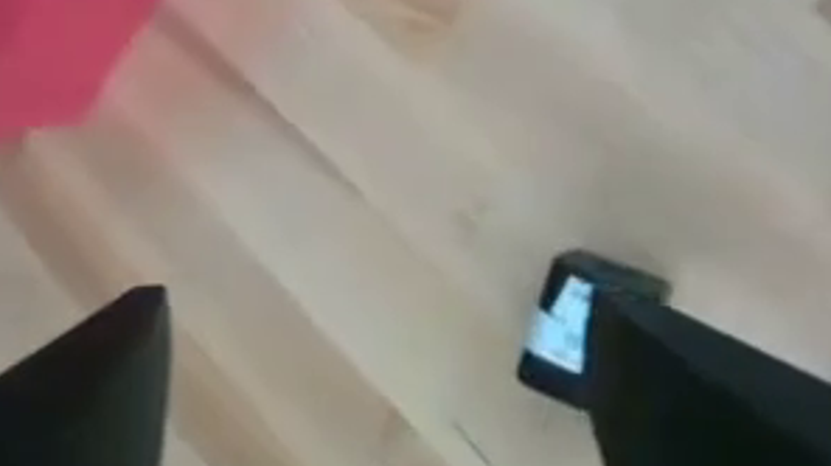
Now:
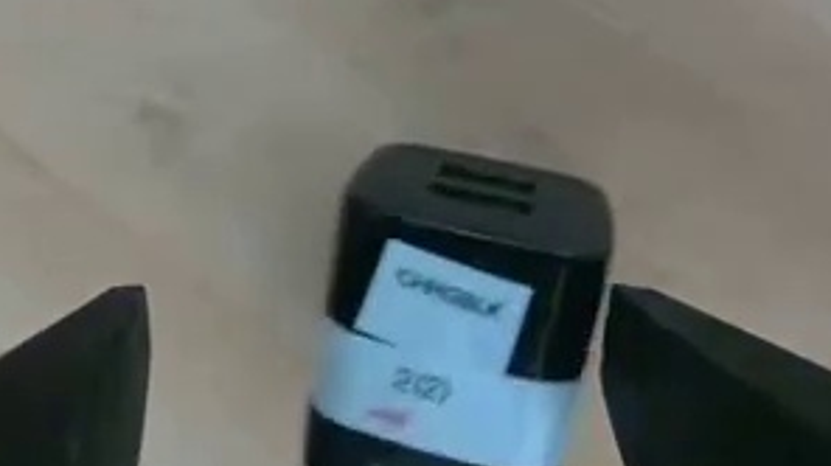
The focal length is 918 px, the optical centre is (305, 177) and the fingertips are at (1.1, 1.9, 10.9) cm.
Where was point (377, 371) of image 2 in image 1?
[557, 333]
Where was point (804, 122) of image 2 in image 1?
[764, 261]
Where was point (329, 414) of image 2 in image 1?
[533, 351]
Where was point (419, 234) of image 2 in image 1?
[584, 274]
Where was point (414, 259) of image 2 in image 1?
[580, 285]
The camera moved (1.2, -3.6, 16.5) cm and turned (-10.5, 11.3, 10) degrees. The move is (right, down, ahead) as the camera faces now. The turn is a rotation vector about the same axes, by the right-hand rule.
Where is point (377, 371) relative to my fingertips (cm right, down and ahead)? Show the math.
In image 1: (557, 333)
Lens distortion: small
Without the rotation = (557, 333) rotated by (10.5, -11.3, -10) degrees = (376, 133)
Disparity in y = 133 - 371 = -238 px
Pixels from centre = 133 - 177 = -44 px
Depth = (focal length * move down - pixels from centre * move ahead) / disparity = (918 * (-3.6) - (-44) * 16.5) / (-238) = (-3304.8 - (-726)) / (-238) = -2578.8 / (-238) = 10.8 cm
Right of the camera = (x - centre x) * depth / focal length = (377 - 305) * 10.8 / 918 = 0.8 cm
Down from the camera = (y - centre y) * depth / focal length = (371 - 177) * 10.8 / 918 = 2.3 cm
From the fingertips = (right, down, depth) - fingertips = (0.8, 2.3, 10.8) - (1.1, 1.9, 10.9) = (-0.3, 0.4, -0.1) cm
Between the fingers? yes
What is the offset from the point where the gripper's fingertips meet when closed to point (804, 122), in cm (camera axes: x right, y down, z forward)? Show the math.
In image 1: (764, 261)
Lens distortion: small
Without the rotation = (764, 261) rotated by (10.5, -11.3, -10) degrees = (551, 32)
Disparity in x = 551 - 804 = -253 px
Pixels from centre = 551 - 305 = 246 px
Depth = (focal length * move right - pixels from centre * move ahead) / disparity = (918 * 1.2 - 246 * 16.5) / (-253) = (1101.6 - 4059) / (-253) = -2957.4 / (-253) = 11.7 cm
Right of the camera = (x - centre x) * depth / focal length = (804 - 305) * 11.7 / 918 = 6.4 cm
Down from the camera = (y - centre y) * depth / focal length = (122 - 177) * 11.7 / 918 = -0.7 cm
From the fingertips = (right, down, depth) - fingertips = (6.4, -0.7, 11.7) - (1.1, 1.9, 10.9) = (5.3, -2.6, 0.8) cm
Between the fingers? no
